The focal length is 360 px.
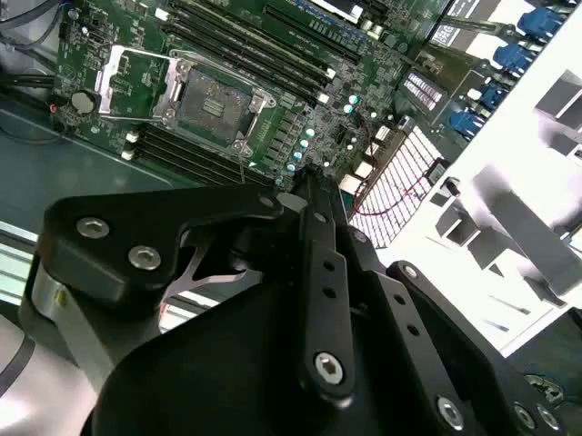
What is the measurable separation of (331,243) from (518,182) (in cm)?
36.1

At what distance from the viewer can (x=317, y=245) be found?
0.334 ft

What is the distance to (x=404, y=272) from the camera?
11.9 centimetres

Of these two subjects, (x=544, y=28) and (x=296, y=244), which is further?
(x=544, y=28)

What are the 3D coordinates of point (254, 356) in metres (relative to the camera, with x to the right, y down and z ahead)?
(-0.007, 0.028, 0.071)

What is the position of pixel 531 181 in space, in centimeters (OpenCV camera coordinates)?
(25.9, -3.6, 38.2)

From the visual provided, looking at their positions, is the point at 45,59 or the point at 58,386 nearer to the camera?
the point at 45,59

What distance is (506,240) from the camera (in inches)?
15.64

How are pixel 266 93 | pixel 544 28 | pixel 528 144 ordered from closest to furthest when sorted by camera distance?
pixel 544 28 < pixel 266 93 < pixel 528 144

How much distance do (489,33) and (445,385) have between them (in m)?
0.221

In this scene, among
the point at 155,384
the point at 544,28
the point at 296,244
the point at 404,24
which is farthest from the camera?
the point at 404,24

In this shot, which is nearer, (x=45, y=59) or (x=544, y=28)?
(x=544, y=28)

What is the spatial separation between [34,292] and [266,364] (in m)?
0.054

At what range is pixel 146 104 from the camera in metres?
0.341

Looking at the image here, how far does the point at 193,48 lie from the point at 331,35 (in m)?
0.120

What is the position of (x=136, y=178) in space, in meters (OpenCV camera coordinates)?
(-0.153, -0.037, 0.359)

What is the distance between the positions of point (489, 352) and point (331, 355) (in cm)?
5.2

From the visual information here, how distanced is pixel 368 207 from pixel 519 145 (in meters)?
0.180

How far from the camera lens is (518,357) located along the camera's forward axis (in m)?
1.789

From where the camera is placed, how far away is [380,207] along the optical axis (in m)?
0.294

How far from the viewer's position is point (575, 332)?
1681mm

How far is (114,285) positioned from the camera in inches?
2.70

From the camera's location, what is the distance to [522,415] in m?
0.077
